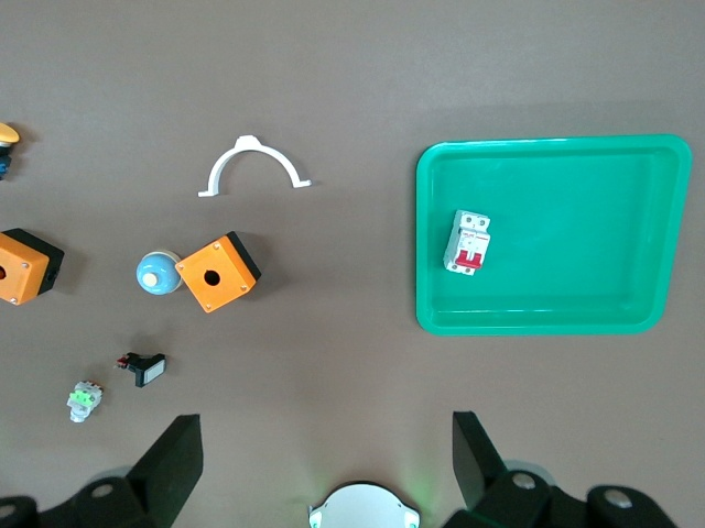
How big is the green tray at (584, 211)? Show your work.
Physical span: about 33.8 cm
Edges: (417, 237), (678, 234)
Apparent span = sqrt((678 - 417)^2 + (237 - 234)^2) = 261 px
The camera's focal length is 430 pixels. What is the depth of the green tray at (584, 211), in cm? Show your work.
Distance = focal length * physical span / apparent span = 430 * 33.8 / 261 = 55.7 cm
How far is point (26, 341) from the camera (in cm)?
67.9
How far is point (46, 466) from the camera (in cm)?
75.5
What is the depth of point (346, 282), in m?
0.616
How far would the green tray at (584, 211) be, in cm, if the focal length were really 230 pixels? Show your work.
Distance = focal length * physical span / apparent span = 230 * 33.8 / 261 = 29.8 cm
